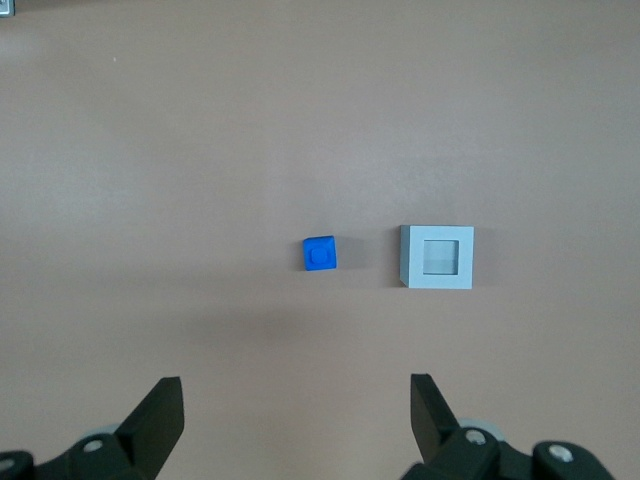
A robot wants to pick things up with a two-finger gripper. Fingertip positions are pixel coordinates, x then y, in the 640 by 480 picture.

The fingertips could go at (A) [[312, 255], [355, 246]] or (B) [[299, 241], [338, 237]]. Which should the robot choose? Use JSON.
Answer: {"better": "B", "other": "finger_hits_object"}

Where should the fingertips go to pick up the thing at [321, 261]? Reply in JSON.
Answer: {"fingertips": [[298, 254], [342, 251]]}

